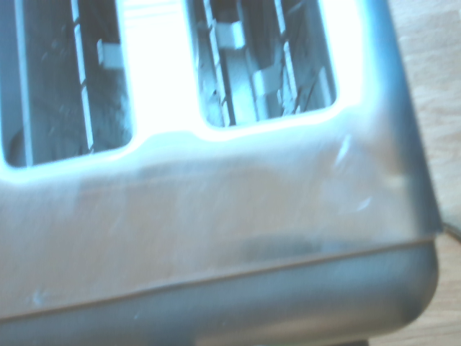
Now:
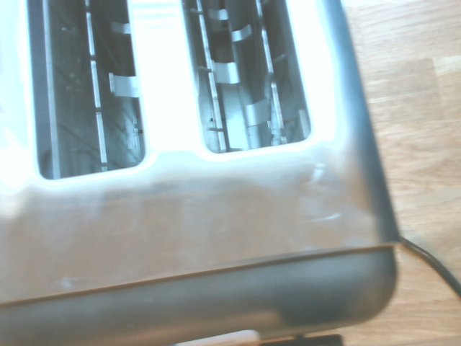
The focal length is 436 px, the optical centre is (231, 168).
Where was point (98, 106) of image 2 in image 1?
[83, 79]
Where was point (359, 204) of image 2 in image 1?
[396, 186]
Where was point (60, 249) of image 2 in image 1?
[31, 253]
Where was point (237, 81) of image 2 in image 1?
[242, 44]
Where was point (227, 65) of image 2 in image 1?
[232, 25]
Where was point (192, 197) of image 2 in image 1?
[189, 186]
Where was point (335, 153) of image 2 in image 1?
[365, 123]
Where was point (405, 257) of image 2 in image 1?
hidden
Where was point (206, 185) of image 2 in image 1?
[205, 170]
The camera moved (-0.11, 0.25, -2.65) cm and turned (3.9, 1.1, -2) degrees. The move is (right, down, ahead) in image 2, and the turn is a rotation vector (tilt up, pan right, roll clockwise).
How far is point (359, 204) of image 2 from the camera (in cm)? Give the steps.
Match in image 1: (396, 186)
Lens distortion: small
With the camera's turn undone = (396, 186) rotated by (-3.9, -1.1, 2) degrees = (386, 221)
Disparity in x = 386 - 359 = 27 px
Pixels from centre = 386 - 231 = 155 px
Depth = (focal length * move right - pixels from centre * move ahead) / disparity = (436 * (-0.11) - 155 * (-2.65)) / 27 = (-47.96 - (-410.75)) / 27 = 362.79 / 27 = 13.4 cm
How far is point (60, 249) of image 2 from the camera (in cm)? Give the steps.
Match in image 1: (31, 253)
Lens distortion: small
With the camera's turn undone = (31, 253) rotated by (-3.9, -1.1, 2) degrees = (14, 278)
Disparity in x = 14 - 60 = -46 px
Pixels from centre = 14 - 231 = -217 px
Depth = (focal length * move right - pixels from centre * move ahead) / disparity = (436 * (-0.11) - (-217) * (-2.65)) / (-46) = (-47.96 - 575.05) / (-46) = -623.01 / (-46) = 13.5 cm
